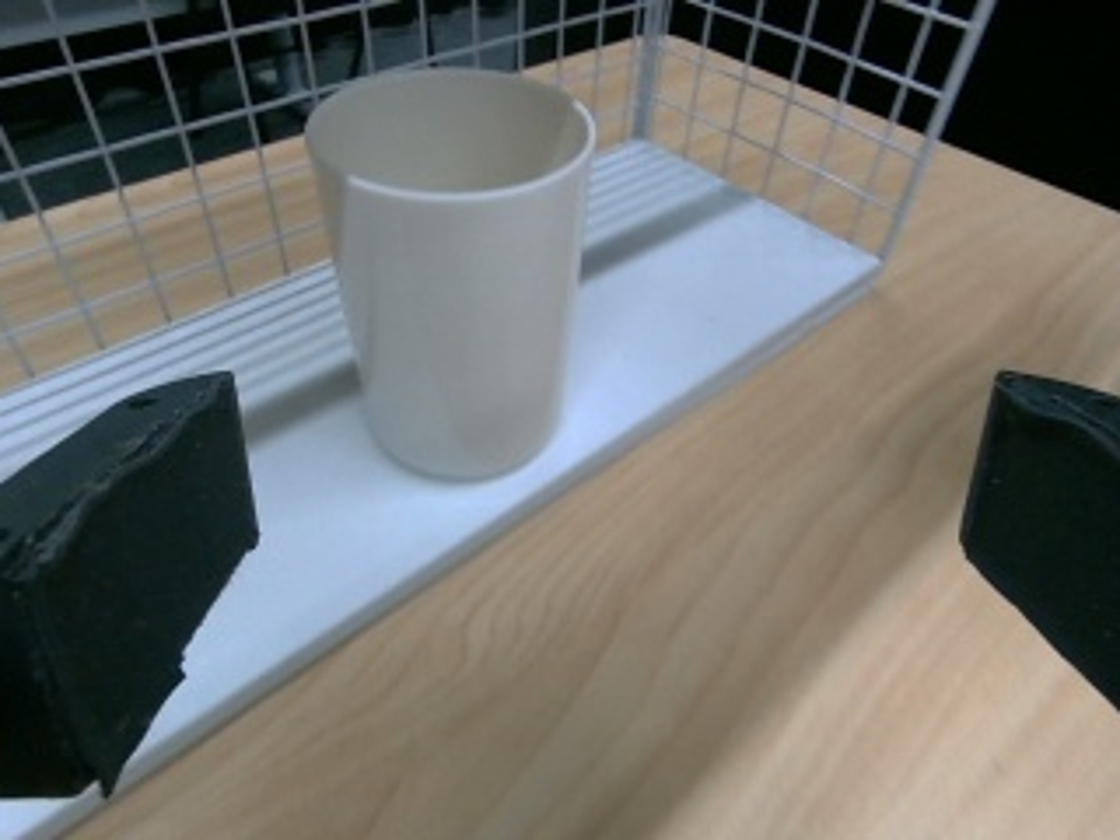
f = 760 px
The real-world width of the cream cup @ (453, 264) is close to seven centimetres.
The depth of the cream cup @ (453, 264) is nineteen centimetres.
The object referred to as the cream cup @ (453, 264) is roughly thirteen centimetres long.
